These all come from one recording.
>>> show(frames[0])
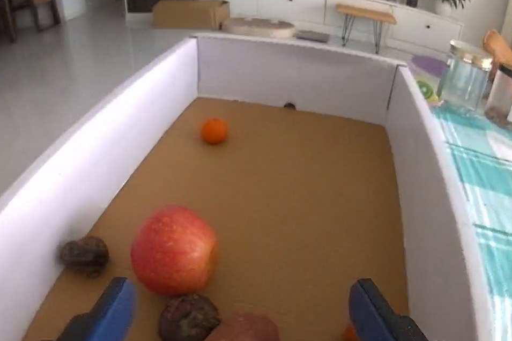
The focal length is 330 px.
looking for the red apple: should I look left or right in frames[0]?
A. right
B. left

B

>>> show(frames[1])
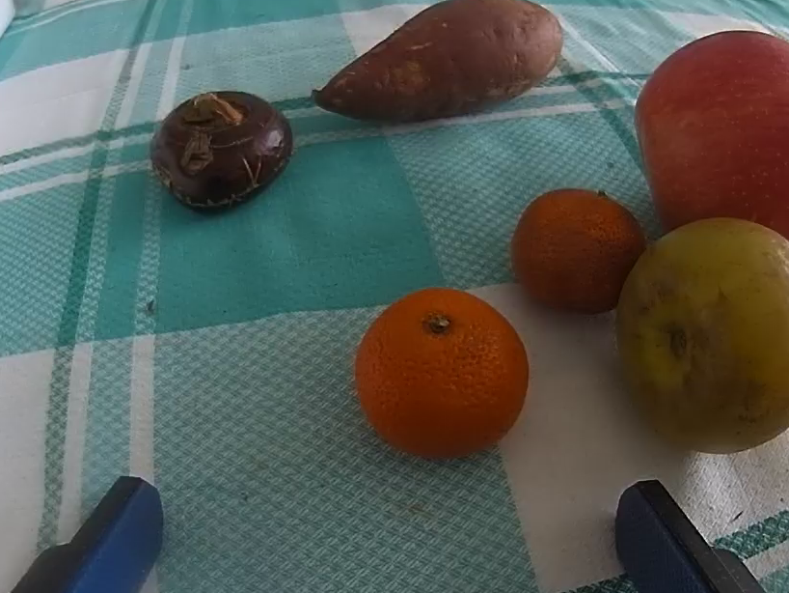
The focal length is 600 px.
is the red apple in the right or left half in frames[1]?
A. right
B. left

A

